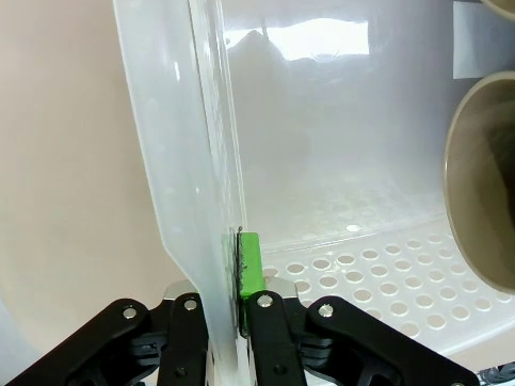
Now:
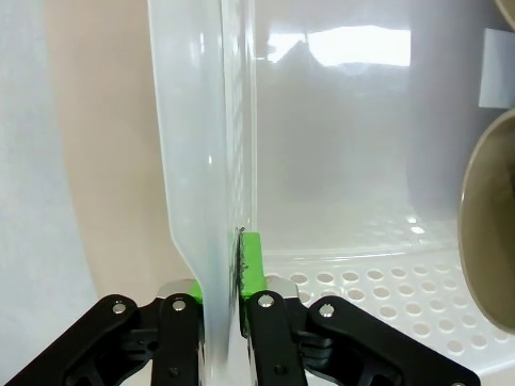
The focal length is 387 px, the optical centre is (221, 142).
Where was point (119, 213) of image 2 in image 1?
out of view
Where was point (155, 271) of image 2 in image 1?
out of view
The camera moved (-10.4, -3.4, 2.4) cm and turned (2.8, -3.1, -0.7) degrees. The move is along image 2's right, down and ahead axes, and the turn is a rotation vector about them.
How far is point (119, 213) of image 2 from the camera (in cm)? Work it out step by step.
Match in image 1: out of view, so can't triangulate
Depth by eye ~ 20.9 cm
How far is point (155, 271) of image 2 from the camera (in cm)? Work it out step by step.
Match in image 1: out of view, so can't triangulate
Depth by eye ~ 21.9 cm
